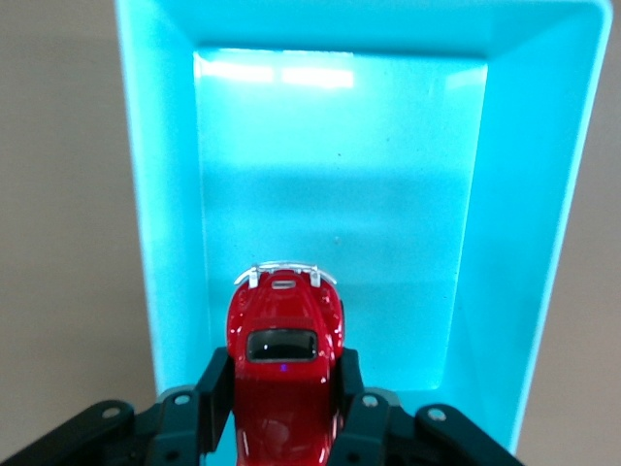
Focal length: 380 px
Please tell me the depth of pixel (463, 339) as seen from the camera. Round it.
13 inches
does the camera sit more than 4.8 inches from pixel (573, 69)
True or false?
true
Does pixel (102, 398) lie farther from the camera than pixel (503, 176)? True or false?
true
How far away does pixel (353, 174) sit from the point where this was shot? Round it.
12 inches
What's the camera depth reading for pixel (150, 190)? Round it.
8 inches
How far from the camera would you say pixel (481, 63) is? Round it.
11 inches
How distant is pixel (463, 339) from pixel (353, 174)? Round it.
7 inches
